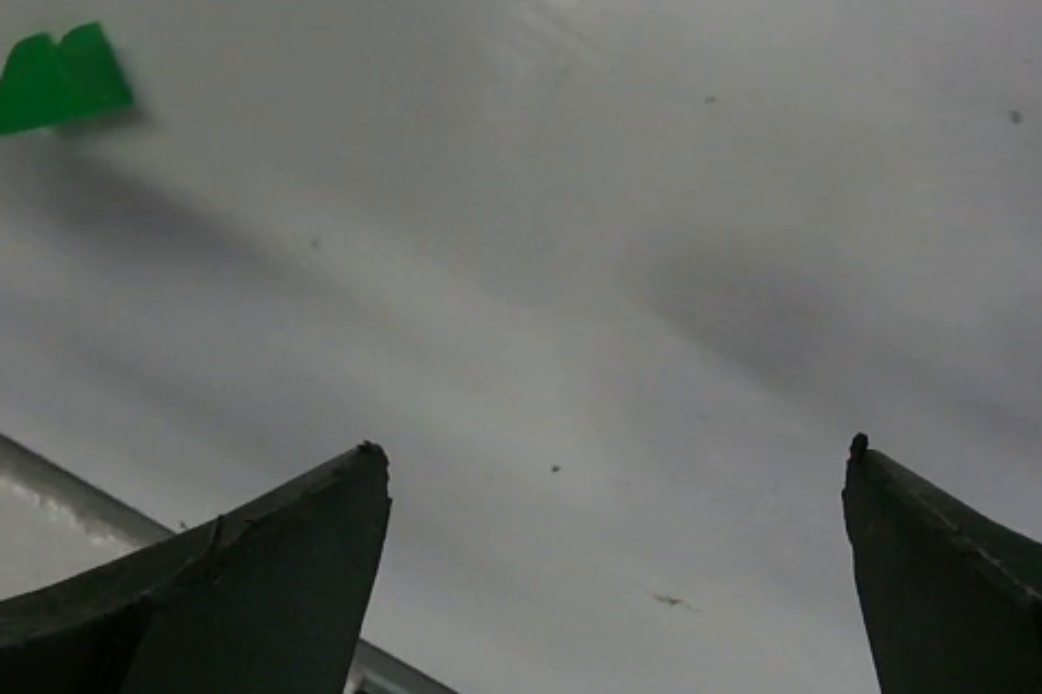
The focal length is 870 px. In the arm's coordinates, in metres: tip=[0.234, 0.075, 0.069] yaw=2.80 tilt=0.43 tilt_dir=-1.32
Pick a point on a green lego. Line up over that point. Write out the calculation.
Green lego: at (64, 80)
Spot straight below the gripper: (686, 315)
Error right in the picture ≈ -0.140 m
Error up in the picture ≈ 0.050 m
Picture right, in the arm's axes = (cos(yaw), sin(yaw)) = (cos(2.80), sin(2.80)) = (-0.942, 0.335)
Picture up, in the arm's axes = (-sin(yaw), cos(yaw)) = (-0.335, -0.942)
Move = error right · picture right + error up · picture up = -0.140 · (-0.942, 0.335) + 0.050 · (-0.335, -0.942) = (0.115, -0.094) m
Target = tip + move = (0.234, 0.075) + (0.115, -0.094) = (0.349, -0.019) m
Length of the move = √(0.115² + (-0.094)²) = 0.149 m
Lined up before the move (within 0.02 m)? 0.149 ≥ 0.02, so no
